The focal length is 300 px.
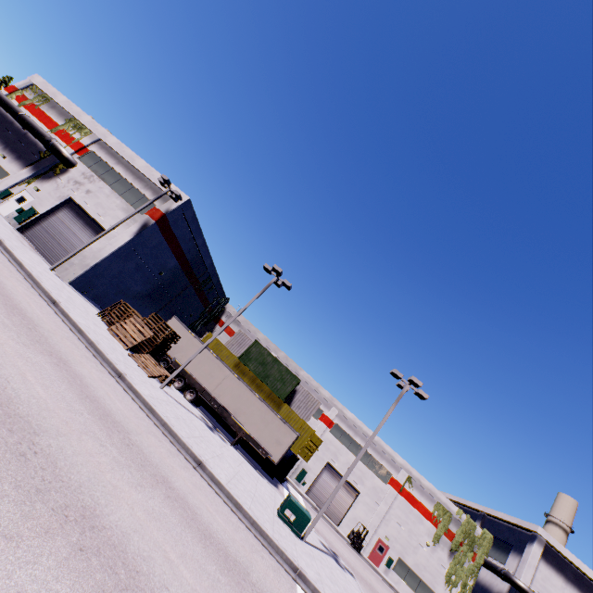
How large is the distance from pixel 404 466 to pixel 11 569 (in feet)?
137

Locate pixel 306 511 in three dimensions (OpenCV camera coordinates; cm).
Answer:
(47, 1049, 1444)

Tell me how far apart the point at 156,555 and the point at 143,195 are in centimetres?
2566

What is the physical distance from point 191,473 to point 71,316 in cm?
909

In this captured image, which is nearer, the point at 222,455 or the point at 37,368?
the point at 37,368

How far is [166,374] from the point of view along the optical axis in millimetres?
18234

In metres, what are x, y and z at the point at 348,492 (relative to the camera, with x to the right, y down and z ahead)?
(6.35, 23.75, 35.94)

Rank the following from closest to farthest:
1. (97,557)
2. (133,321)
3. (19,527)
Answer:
(19,527)
(97,557)
(133,321)

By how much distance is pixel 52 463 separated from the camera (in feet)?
16.9

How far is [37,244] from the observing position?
22547mm

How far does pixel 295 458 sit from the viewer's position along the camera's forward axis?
28.8 metres

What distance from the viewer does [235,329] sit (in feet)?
142

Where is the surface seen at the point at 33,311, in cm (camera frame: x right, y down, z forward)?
(-970, 56, 1095)

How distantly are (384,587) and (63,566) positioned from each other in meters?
34.3

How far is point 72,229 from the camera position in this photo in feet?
76.4

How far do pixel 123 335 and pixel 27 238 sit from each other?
12774 millimetres

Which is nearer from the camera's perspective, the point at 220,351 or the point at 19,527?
the point at 19,527

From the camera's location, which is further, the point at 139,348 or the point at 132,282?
the point at 132,282

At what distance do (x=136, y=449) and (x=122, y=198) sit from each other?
22.6 meters

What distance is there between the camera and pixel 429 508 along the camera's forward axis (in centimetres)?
3550

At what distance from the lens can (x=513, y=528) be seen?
127 ft

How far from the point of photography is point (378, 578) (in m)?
28.5

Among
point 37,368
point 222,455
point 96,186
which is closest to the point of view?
point 37,368
